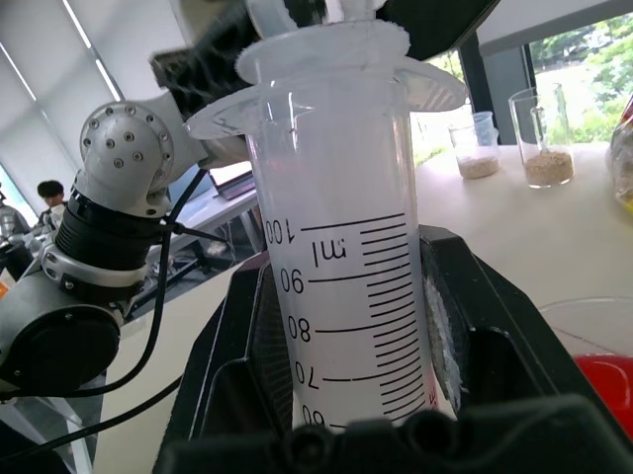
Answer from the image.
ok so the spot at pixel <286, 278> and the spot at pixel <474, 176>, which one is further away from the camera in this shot Comparing the spot at pixel <286, 278> with the spot at pixel <474, 176>, the object at greater depth is the spot at pixel <474, 176>.
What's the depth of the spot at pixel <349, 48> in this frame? From where the picture was taken, the spot at pixel <349, 48> is about 68 mm away.
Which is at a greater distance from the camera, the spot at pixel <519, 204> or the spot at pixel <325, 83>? Of the spot at pixel <519, 204> and the spot at pixel <325, 83>, the one farther from the camera is the spot at pixel <519, 204>.
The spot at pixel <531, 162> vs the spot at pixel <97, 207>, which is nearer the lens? Of the spot at pixel <531, 162> and the spot at pixel <97, 207>, the lower depth value goes to the spot at pixel <97, 207>.
